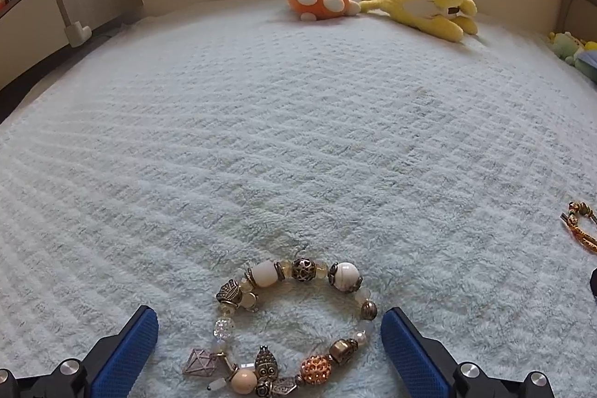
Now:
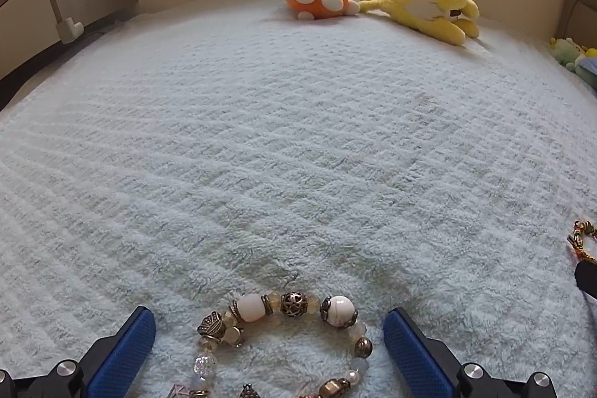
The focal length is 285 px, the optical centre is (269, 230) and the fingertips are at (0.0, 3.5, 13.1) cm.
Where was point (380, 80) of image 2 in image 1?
[380, 76]
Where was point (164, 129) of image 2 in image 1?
[180, 124]
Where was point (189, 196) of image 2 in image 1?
[207, 180]
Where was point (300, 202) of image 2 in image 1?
[309, 184]
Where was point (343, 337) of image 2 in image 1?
[349, 301]
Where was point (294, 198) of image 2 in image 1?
[304, 180]
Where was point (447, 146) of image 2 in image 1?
[443, 134]
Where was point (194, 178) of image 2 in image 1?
[212, 165]
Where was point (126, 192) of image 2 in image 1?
[147, 180]
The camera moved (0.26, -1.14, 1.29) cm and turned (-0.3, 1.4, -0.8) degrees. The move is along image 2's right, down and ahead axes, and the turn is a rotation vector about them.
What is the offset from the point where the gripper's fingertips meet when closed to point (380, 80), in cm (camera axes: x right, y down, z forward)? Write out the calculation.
Match in image 1: (380, 76)
Lens distortion: too large to triangulate
Depth ≈ 21.2 cm
Right of the camera ≈ 9.8 cm
Down from the camera ≈ -13.2 cm
Offset = (right, down, depth) - fingertips = (9.8, -13.2, 21.2) - (0.0, 3.5, 13.1) = (9.8, -16.7, 8.1) cm
Between the fingers? no
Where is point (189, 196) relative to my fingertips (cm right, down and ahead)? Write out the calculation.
Match in image 1: (207, 180)
Lens distortion: small
Corrected for the turn = (207, 180) rotated by (0.3, -1.4, 0.8) degrees = (200, 177)
Disparity in y = 177 - 196 = -19 px
Pixels from centre = 177 - 230 = -53 px
Depth = (focal length × move down - pixels from centre × move ahead) / disparity = (285 × (-1.14) - (-53) × 1.29) / (-19) = (-324.9 - (-68.37)) / (-19) = -256.53 / (-19) = 13.5 cm
Right of the camera = (x - centre x) × depth / focal length = (189 - 269) × 13.5 / 285 = -3.8 cm
Down from the camera = (y - centre y) × depth / focal length = (196 - 230) × 13.5 / 285 = -1.6 cm
Offset = (right, down, depth) - fingertips = (-3.8, -1.6, 13.5) - (0.0, 3.5, 13.1) = (-3.8, -5.1, 0.4) cm
Between the fingers? no
